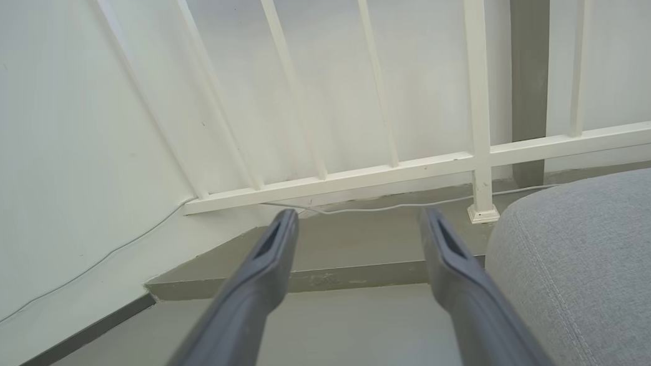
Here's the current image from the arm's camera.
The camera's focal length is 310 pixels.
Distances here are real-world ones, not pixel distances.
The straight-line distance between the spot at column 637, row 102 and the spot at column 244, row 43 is 39.0 in.
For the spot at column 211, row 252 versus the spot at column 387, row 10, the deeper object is the spot at column 211, row 252.
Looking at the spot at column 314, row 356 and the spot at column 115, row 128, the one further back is the spot at column 115, row 128.
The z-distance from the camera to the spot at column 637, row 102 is 23.9 in.
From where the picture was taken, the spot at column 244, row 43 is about 35.6 in away.
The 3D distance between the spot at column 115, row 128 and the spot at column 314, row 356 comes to 29.5 in.
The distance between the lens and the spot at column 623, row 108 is 24.4 in.
